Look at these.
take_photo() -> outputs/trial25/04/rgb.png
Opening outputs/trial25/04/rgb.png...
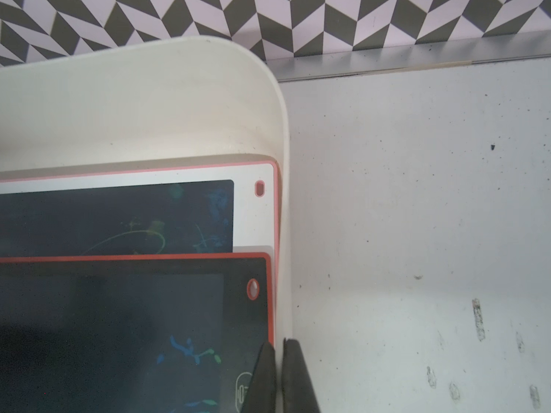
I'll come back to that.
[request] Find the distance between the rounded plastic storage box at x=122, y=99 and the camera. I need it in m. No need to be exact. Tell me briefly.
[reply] Roughly 0.12 meters.
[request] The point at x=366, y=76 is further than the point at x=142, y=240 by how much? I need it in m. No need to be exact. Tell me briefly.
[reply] Something like 0.09 meters.
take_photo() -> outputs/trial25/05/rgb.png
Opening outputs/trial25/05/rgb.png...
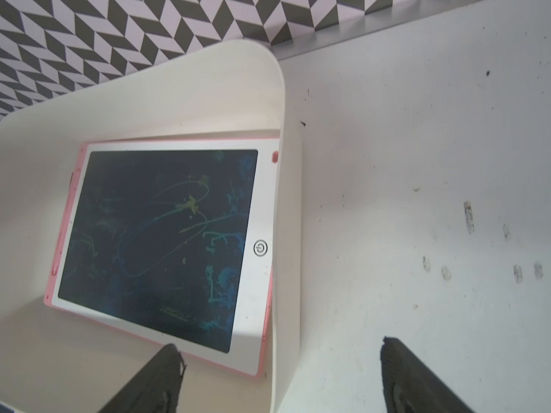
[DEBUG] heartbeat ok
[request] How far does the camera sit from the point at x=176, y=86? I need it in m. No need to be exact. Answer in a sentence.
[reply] The depth is 0.21 meters.
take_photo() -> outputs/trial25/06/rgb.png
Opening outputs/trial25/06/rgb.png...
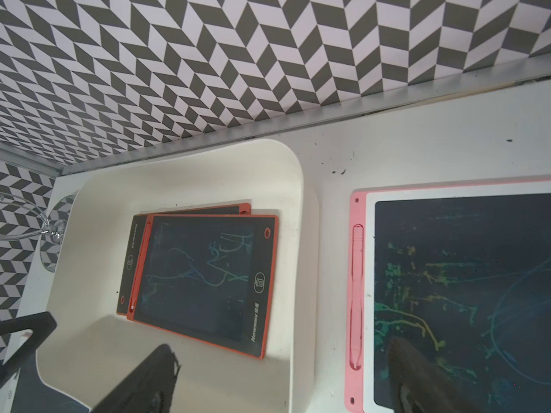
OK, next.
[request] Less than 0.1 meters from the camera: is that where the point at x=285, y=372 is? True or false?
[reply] False
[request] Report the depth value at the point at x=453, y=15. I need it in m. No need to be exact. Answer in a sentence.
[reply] It's roughly 0.22 meters from the lens.
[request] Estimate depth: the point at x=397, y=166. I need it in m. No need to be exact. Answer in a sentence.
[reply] Its depth is about 0.26 meters.
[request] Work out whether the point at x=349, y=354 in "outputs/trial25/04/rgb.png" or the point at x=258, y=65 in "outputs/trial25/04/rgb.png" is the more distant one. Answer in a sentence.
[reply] The point at x=349, y=354 in "outputs/trial25/04/rgb.png" is further.
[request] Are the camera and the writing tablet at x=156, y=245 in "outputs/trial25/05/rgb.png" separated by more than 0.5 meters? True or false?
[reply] False
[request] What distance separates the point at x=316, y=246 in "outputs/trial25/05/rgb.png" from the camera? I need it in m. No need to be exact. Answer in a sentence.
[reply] It's about 0.21 meters away.
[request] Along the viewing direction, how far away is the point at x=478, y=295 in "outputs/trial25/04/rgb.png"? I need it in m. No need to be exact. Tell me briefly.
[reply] 0.17 meters.
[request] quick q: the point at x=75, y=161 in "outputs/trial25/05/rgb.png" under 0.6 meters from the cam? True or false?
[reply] True
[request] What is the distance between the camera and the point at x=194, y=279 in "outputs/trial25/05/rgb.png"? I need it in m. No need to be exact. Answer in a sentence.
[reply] I'd estimate 0.22 meters.
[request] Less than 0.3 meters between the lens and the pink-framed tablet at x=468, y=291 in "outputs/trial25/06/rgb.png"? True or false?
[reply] True
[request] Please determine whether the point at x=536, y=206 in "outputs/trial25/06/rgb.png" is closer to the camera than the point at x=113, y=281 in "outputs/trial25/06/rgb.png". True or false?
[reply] True
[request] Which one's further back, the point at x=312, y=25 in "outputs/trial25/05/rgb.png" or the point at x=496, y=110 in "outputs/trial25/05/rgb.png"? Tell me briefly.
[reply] the point at x=312, y=25 in "outputs/trial25/05/rgb.png"
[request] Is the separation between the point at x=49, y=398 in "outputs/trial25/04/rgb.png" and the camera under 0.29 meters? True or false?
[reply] True
